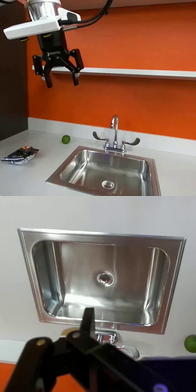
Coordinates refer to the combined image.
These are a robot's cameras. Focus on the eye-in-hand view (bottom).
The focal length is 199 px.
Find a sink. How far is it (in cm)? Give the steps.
Position in the image: (170, 285)
Edge pixels: (29, 277), (174, 285)
Span in pixels = sqrt((174 - 29)**2 + (285 - 277)**2) = 145 px
Actual span ~ 47.9 cm
Distance = focal length * actual span / span in pixels = 199 * 47.9 / 145 = 65.7 cm
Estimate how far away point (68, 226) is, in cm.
56.0
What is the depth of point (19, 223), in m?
0.573
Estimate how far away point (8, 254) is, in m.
0.636
